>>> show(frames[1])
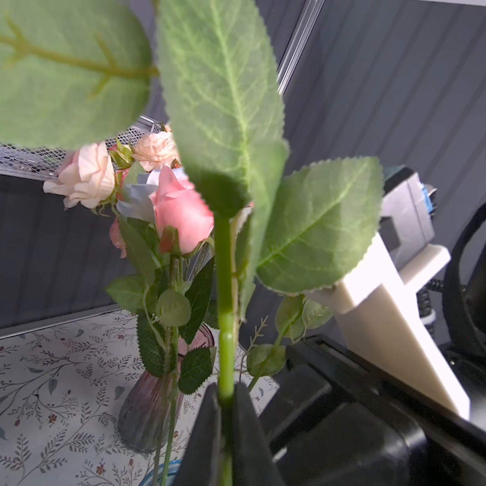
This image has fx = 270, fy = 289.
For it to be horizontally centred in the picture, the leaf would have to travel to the left.
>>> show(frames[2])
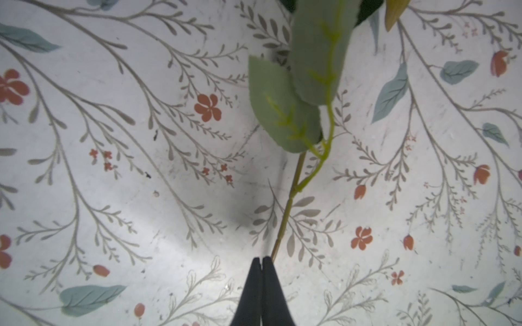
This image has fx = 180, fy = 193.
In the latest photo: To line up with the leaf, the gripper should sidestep left.
